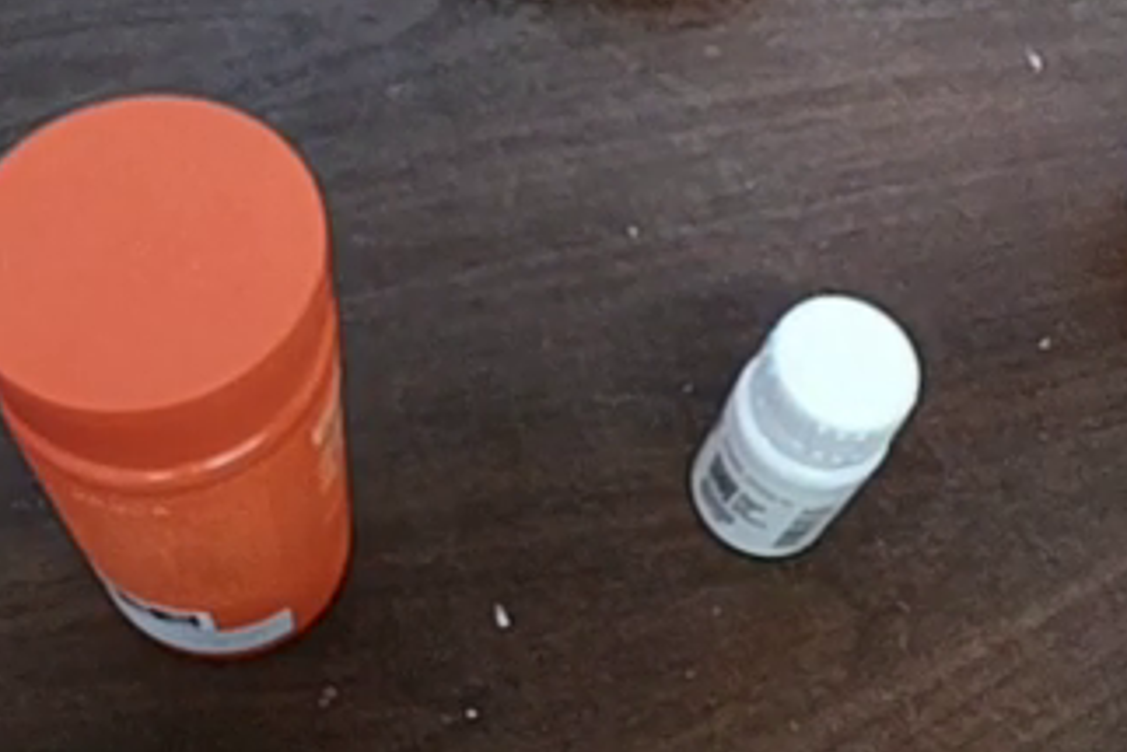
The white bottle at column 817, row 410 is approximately 1.2 inches in width.
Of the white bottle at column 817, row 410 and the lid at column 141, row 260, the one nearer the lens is the lid.
